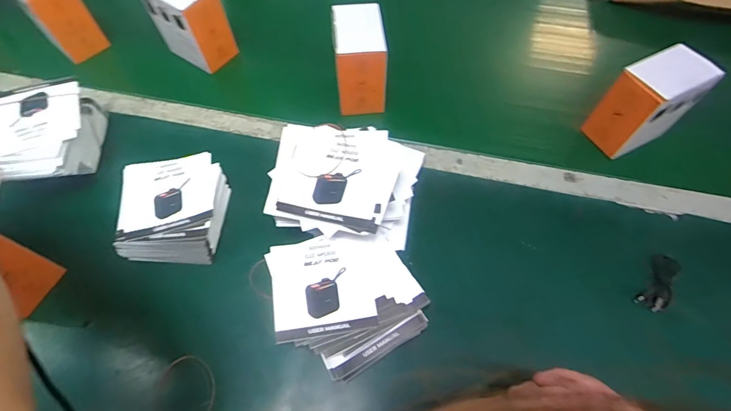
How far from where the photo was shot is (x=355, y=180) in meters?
0.414

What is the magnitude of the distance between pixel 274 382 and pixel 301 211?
0.181m

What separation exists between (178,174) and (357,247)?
0.244 meters

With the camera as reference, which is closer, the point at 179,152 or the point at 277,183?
the point at 277,183

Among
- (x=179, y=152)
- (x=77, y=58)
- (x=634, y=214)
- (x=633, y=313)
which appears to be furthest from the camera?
(x=77, y=58)

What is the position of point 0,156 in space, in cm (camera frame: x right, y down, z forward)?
(-41.7, -5.6, 44.3)

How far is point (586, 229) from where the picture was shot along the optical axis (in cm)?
46.9

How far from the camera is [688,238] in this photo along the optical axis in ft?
1.515

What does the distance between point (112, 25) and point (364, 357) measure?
3.424ft

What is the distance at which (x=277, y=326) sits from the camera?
37.5 cm

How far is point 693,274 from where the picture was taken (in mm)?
445

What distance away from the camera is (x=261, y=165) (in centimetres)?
51.8

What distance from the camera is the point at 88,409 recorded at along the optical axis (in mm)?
379

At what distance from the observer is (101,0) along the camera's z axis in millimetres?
931

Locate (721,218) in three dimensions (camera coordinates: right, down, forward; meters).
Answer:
(0.449, 0.017, 0.489)

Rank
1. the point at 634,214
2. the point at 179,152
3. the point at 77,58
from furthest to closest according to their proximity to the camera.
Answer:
the point at 77,58 → the point at 179,152 → the point at 634,214

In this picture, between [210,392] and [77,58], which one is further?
[77,58]

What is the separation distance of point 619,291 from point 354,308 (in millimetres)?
305

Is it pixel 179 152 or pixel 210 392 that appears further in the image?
pixel 179 152

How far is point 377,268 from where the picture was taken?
16.28 inches

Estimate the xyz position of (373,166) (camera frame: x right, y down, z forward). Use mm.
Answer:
(9, -42, 419)

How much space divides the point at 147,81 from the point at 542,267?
108.1cm

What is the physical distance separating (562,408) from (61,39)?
0.798m
